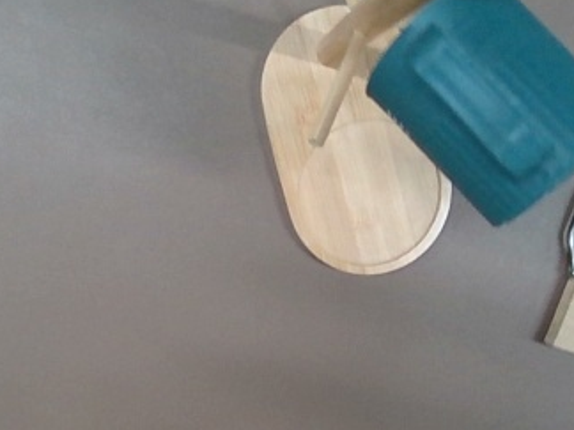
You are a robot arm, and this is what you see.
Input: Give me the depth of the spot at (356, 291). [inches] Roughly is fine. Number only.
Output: 23
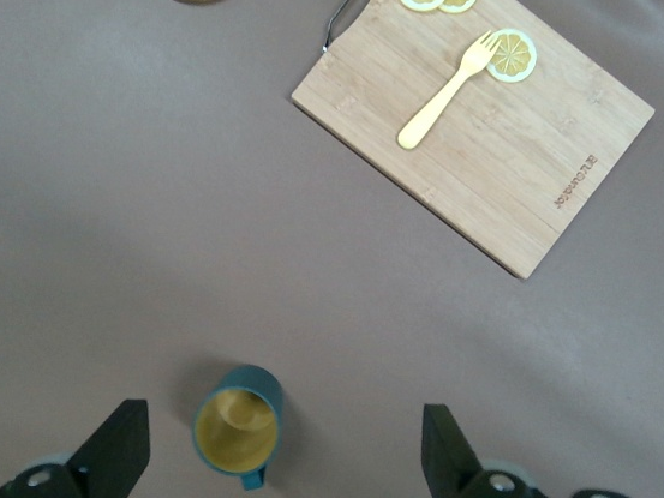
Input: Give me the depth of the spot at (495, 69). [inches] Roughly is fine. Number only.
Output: 20
